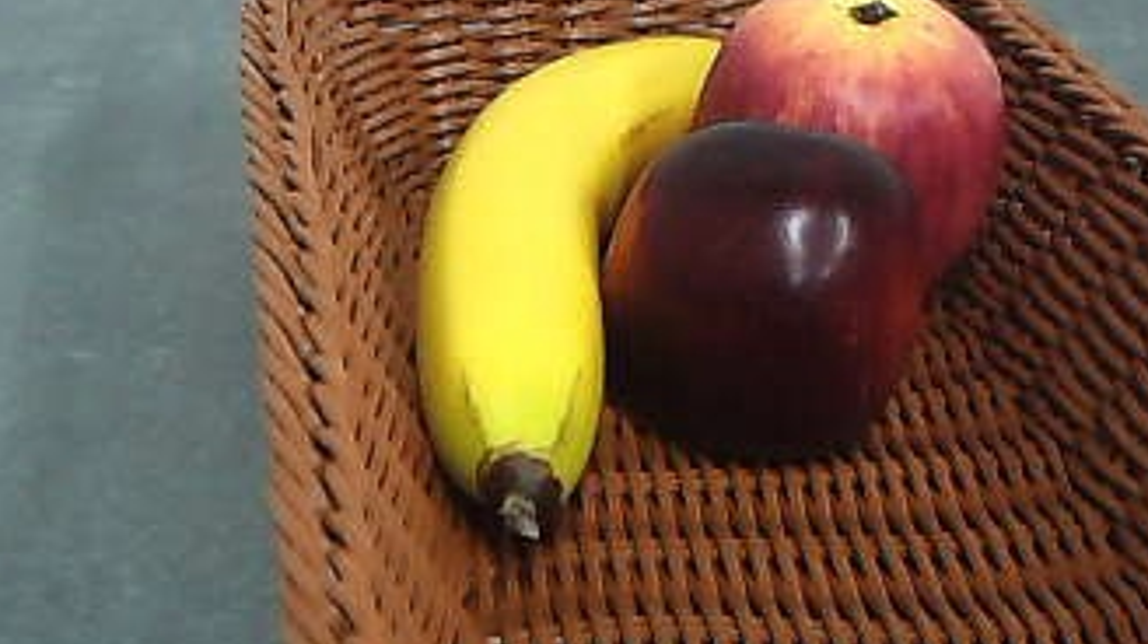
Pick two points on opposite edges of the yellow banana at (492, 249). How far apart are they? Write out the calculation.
Physical size ≈ 3.9 cm
Edges: (425, 229), (596, 282)
Size in the image = √((596 − 425)² + (282 − 229)²) = 179 px
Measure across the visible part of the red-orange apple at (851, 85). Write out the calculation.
Physical size ≈ 6.7 cm
Edges: (744, 15), (996, 180)
Size in the image = √((996 − 744)² + (180 − 15)²) = 301 px
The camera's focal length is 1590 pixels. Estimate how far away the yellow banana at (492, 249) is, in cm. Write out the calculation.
Distance = focal length × physical size ÷ size in the image = 1590 × 3.9 ÷ 179 = 34.6 cm
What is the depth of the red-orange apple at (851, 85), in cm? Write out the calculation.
Distance = focal length × physical size ÷ size in the image = 1590 × 6.7 ÷ 301 = 35.4 cm
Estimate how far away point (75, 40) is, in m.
0.534
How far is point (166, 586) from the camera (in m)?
0.308
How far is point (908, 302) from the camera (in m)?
0.310
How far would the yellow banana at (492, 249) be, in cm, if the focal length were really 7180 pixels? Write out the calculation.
Distance = focal length × physical size ÷ size in the image = 7180 × 3.9 ÷ 179 = 156.4 cm
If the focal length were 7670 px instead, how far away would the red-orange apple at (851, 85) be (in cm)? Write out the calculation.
Distance = focal length × physical size ÷ size in the image = 7670 × 6.7 ÷ 301 = 170.7 cm
